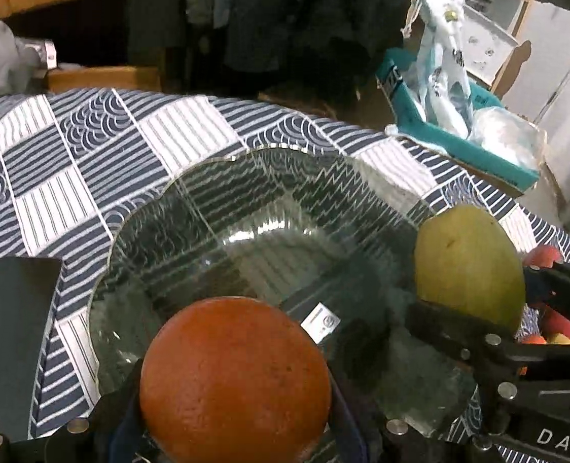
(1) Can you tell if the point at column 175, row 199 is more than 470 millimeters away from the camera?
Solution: No.
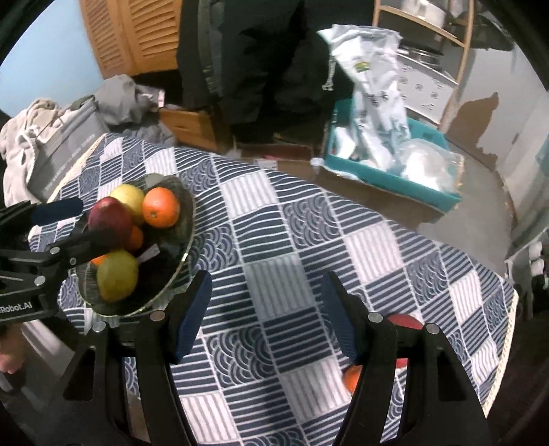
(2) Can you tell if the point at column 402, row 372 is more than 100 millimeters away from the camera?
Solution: Yes.
